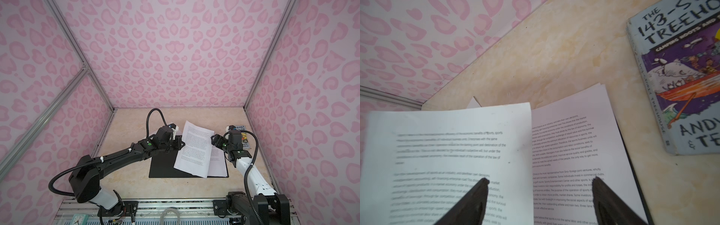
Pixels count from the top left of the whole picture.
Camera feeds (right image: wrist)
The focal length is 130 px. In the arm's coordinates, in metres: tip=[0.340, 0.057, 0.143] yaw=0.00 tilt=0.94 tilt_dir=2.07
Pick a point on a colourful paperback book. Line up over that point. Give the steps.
Colourful paperback book: at (681, 78)
Spot straight below the gripper: (583, 170)
Offset right in the image: about 0.131 m
Offset up in the image: about 0.101 m
Image right, in the arm's axes = (cos(yaw), sin(yaw)) = (cos(0.00), sin(0.00)) = (1.000, 0.000)
Image up, in the arm's axes = (-sin(yaw), cos(yaw)) = (0.000, 1.000)
Move = offset right * image right + offset up * image up = 0.131 * (1.000, 0.000) + 0.101 * (0.000, 1.000) = (0.131, 0.101) m
Goal = tip + move = (0.340, 0.057) + (0.131, 0.101) = (0.471, 0.158) m
Distance to move = sqrt(0.131^2 + 0.101^2) = 0.165 m
Already lined up (within 0.02 m)? 0.165 >= 0.02, so no
